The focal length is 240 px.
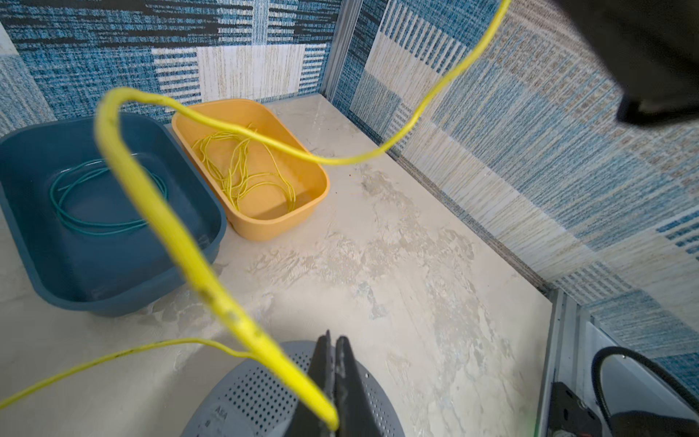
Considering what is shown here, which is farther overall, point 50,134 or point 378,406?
point 50,134

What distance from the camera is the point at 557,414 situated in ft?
1.158

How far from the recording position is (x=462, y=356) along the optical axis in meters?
0.366

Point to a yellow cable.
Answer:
(177, 242)

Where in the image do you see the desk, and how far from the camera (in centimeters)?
[397,265], 42.5 centimeters

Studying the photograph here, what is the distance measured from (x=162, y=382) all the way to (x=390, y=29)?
27.23 inches

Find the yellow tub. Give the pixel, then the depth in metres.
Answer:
(272,227), 0.327 metres

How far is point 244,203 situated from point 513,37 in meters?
0.525

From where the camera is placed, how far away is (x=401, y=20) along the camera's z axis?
1.736 feet

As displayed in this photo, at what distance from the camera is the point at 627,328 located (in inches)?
18.92

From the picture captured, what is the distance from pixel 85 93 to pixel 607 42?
550 millimetres

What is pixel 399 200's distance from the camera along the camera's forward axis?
527 millimetres

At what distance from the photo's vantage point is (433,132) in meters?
0.577

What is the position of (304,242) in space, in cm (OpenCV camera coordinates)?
(-5.0, 4.7, 39.2)

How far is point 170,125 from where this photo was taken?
0.467 metres

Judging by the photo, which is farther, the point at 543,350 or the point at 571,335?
the point at 571,335

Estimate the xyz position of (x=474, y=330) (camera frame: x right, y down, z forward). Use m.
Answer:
(0.227, 0.182, 0.399)

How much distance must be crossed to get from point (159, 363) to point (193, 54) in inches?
17.67

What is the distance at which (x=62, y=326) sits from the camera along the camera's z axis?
24.6cm

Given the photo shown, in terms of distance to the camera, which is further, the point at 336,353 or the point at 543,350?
the point at 543,350
